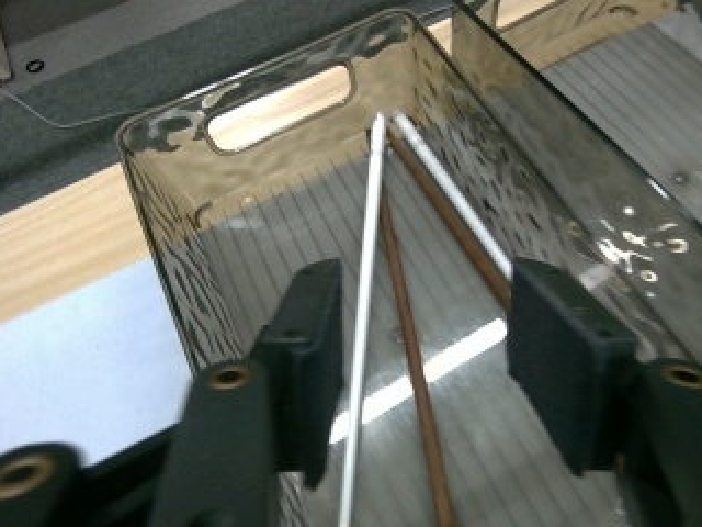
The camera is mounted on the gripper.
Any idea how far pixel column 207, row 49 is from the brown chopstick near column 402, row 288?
~133.6cm.

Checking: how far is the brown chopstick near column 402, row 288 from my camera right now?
~24.8cm.

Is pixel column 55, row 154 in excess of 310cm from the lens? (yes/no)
No.

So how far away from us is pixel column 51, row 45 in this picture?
~145.2cm.

